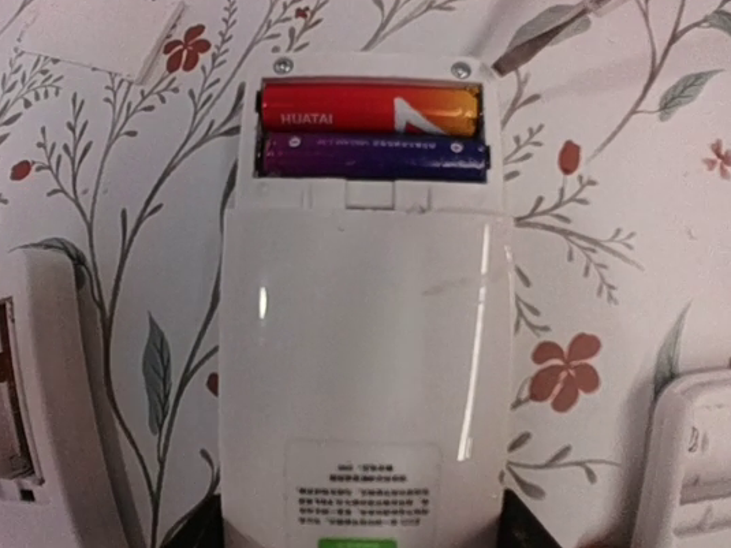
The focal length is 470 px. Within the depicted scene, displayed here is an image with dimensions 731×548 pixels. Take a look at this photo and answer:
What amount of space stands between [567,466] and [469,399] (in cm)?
3.8

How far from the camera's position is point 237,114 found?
0.344ft

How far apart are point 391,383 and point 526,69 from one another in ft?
0.26

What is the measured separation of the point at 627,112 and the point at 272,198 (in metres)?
0.09

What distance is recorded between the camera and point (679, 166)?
95 millimetres

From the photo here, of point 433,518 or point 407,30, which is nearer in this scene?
point 433,518

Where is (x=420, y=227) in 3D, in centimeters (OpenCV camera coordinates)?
(1.0, -0.8, 8.2)

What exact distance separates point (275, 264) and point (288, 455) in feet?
0.11

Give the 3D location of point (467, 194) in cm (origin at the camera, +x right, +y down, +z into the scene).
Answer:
(1.9, -1.5, 8.5)

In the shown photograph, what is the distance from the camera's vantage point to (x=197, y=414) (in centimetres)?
10.2

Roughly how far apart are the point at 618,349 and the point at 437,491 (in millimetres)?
52

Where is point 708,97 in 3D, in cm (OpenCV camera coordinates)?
(9.1, -4.7, 9.5)

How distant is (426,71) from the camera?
8.7cm

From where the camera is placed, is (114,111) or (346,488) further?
(114,111)

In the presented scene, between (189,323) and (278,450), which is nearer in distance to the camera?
(278,450)

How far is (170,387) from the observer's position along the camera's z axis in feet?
0.34

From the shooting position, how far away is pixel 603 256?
0.10 m

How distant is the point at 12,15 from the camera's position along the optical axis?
11.6 centimetres

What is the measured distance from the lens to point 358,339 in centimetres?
8.0

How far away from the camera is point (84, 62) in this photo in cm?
11.0

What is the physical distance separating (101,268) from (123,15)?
7.5cm
